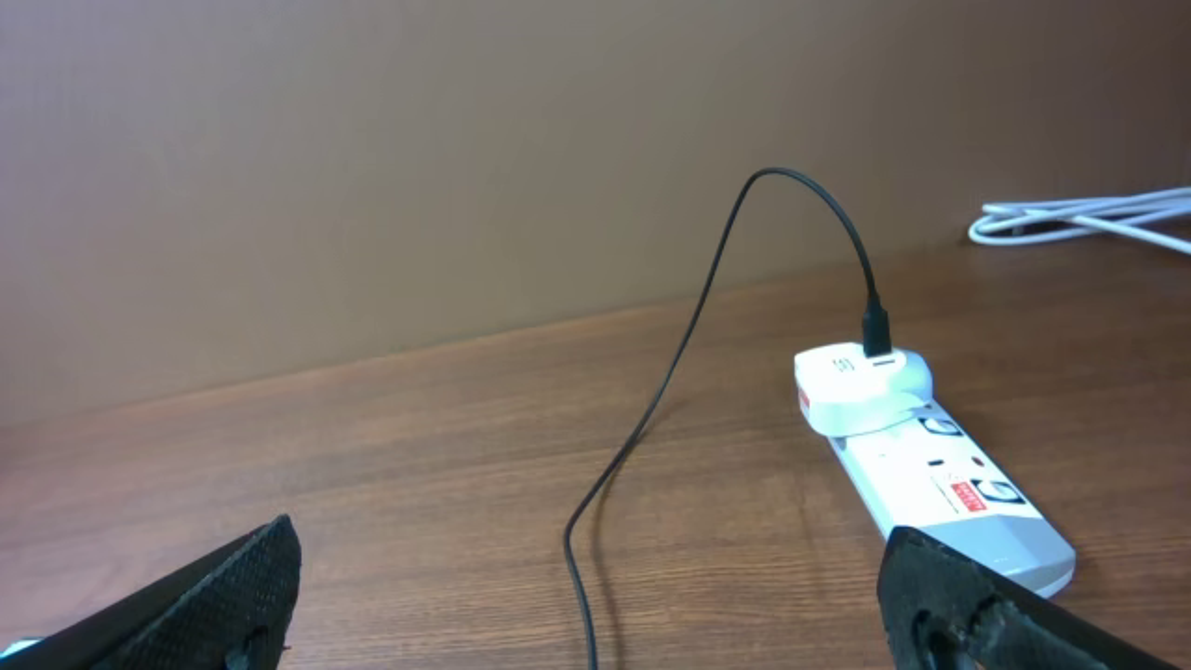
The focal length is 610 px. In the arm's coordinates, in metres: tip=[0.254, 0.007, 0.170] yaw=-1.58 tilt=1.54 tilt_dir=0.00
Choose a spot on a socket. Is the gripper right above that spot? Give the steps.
Socket: at (940, 473)
Going straight down, the gripper lands: below the picture
Error right in the picture ≈ 0.142 m
Error up in the picture ≈ 0.169 m
Picture right, in the arm's axes = (cos(yaw), sin(yaw)) = (cos(-1.58), sin(-1.58)) = (-0.009, -1.000)
Picture up, in the arm's axes = (-sin(yaw), cos(yaw)) = (1.000, -0.009)
Move = error right × picture right + error up × picture up = 0.142 × (-0.009, -1.000) + 0.169 × (1.000, -0.009) = (0.168, -0.144) m
Target = tip + move = (0.254, 0.007) + (0.168, -0.144) = (0.422, -0.137) m
Length of the move = √(0.168² + (-0.144)²) = 0.221 m
Lined up (within 0.02 m)? 0.221 ≥ 0.02, so no
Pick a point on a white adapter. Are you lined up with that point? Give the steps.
White adapter: at (862, 380)
Going straight down, the gripper lands: below the picture
Error right in the picture ≈ 0.124 m
Error up in the picture ≈ 0.220 m
Picture right, in the arm's axes = (cos(yaw), sin(yaw)) = (cos(-1.58), sin(-1.58)) = (-0.009, -1.000)
Picture up, in the arm's axes = (-sin(yaw), cos(yaw)) = (1.000, -0.009)
Move = error right × picture right + error up × picture up = 0.124 × (-0.009, -1.000) + 0.220 × (1.000, -0.009) = (0.219, -0.126) m
Target = tip + move = (0.254, 0.007) + (0.219, -0.126) = (0.473, -0.119) m
Length of the move = √(0.219² + (-0.126)²) = 0.253 m
Lined up (within 0.02 m)? 0.253 ≥ 0.02, so no
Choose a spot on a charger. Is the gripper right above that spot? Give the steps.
Charger: at (641, 419)
Going straight down, the gripper lands: below the picture
Error right in the picture ≈ -0.005 m
Error up in the picture ≈ 0.304 m
Picture right, in the arm's axes = (cos(yaw), sin(yaw)) = (cos(-1.58), sin(-1.58)) = (-0.009, -1.000)
Picture up, in the arm's axes = (-sin(yaw), cos(yaw)) = (1.000, -0.009)
Move = error right × picture right + error up × picture up = -0.005 × (-0.009, -1.000) + 0.304 × (1.000, -0.009) = (0.304, 0.002) m
Target = tip + move = (0.254, 0.007) + (0.304, 0.002) = (0.558, 0.009) m
Length of the move = √(0.304² + 0.002²) = 0.304 m
Lined up (within 0.02 m)? 0.304 ≥ 0.02, so no
